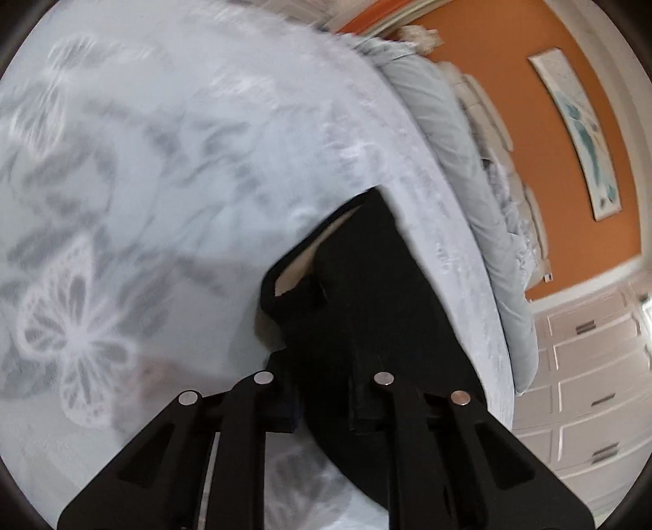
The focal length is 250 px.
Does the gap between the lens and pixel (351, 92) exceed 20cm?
Yes
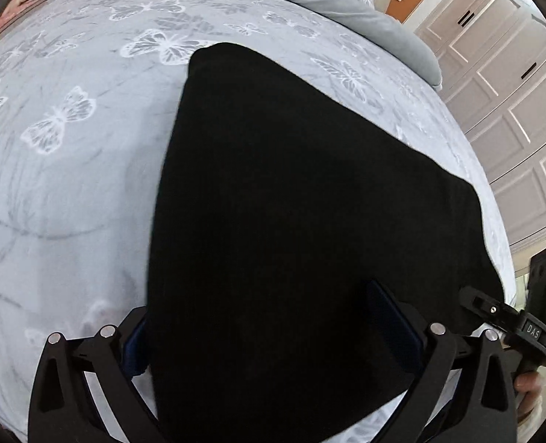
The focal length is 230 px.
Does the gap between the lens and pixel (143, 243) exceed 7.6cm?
Yes
